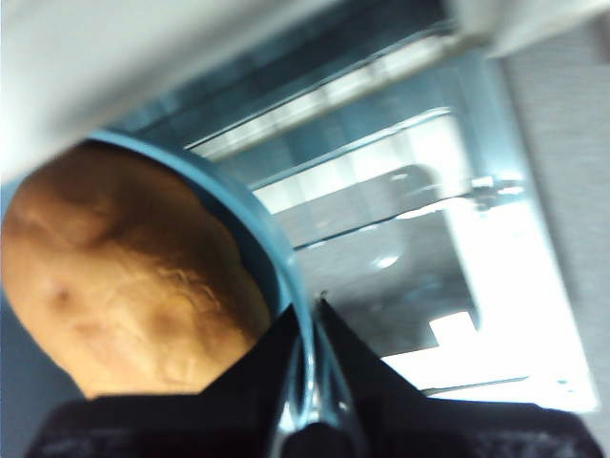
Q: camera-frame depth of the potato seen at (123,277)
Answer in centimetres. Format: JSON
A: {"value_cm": 10.6}
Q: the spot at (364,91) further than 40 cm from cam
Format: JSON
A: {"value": false}
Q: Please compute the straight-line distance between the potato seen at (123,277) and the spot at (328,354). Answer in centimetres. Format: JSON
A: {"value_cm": 5.3}
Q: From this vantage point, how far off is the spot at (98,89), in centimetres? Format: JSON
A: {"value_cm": 16.4}
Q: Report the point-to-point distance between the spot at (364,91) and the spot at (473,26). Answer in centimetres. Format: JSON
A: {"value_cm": 5.2}
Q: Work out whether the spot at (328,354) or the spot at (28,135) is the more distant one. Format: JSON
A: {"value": "spot at (28,135)"}
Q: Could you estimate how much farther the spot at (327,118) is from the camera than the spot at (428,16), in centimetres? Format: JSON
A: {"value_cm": 3.4}
